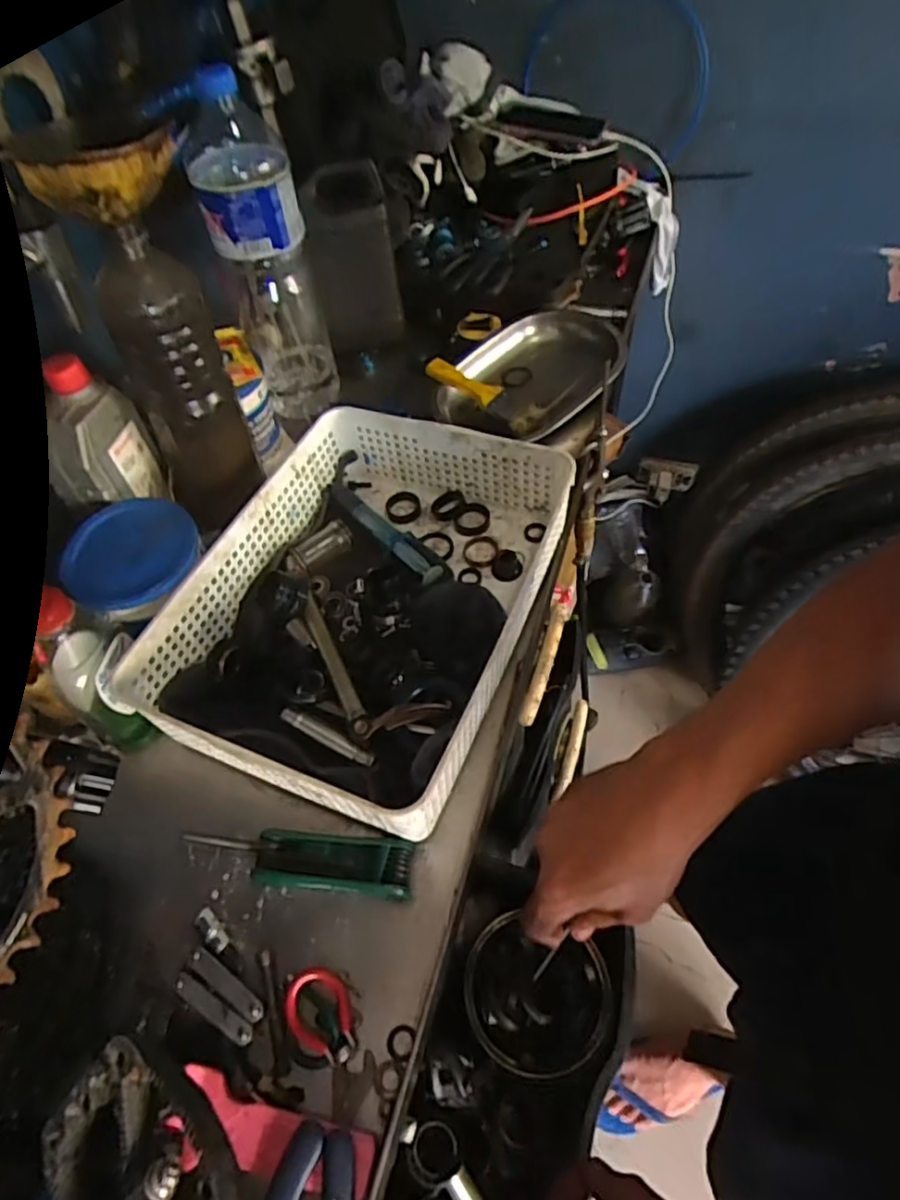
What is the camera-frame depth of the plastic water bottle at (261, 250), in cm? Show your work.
Edge pixels: (200, 69), (326, 408)
Physical span parallel to the image plane ≈ 35.3 cm
Span in the image = √((326 − 200)² + (408 − 69)²) = 362 px
Focal length ≈ 650 px
Depth = focal length × physical span ÷ span in the image = 650 × 35.3 ÷ 362 = 63.4 cm
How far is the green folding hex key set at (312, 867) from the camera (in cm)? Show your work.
Edge pixels: (182, 837), (412, 865)
Physical span parallel to the image plane ≈ 15.7 cm
Span in the image = √((412 − 182)² + (865 − 837)²) = 232 px
Depth = focal length × physical span ÷ span in the image = 650 × 15.7 ÷ 232 = 44.0 cm
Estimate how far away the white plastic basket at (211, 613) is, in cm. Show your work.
Edge pixels: (420, 419), (258, 781)
Physical span parallel to the image plane ≈ 32.1 cm
Span in the image = √((420 − 258)² + (781 − 419)²) = 397 px
Depth = focal length × physical span ÷ span in the image = 650 × 32.1 ÷ 397 = 52.6 cm
